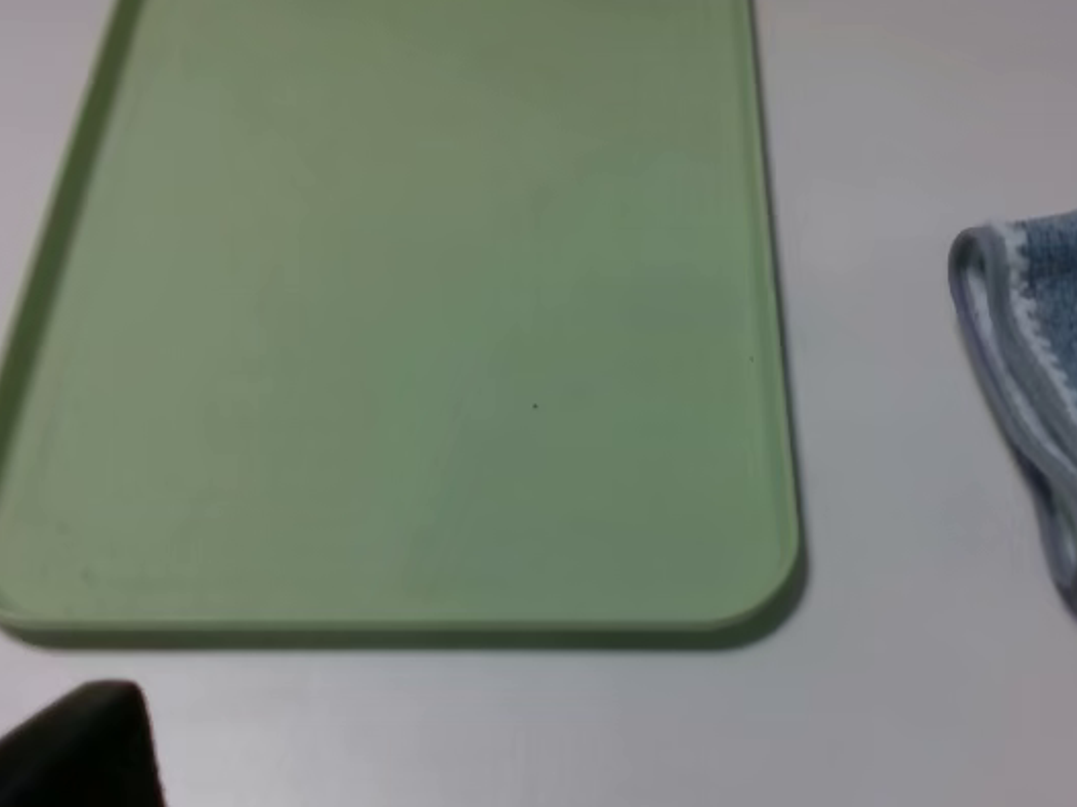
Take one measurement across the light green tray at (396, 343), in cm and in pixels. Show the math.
Actual span: about 25.3 cm
Edge pixels: (23, 296), (774, 296)
Apparent span = 774 - 23 = 751 px
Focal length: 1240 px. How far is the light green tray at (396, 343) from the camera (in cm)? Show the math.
Depth = focal length * actual span / apparent span = 1240 * 25.3 / 751 = 41.8 cm
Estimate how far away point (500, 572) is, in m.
0.37
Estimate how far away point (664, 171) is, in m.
0.47
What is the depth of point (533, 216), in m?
0.45
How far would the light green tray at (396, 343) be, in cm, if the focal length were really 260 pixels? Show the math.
Depth = focal length * actual span / apparent span = 260 * 25.3 / 751 = 8.8 cm
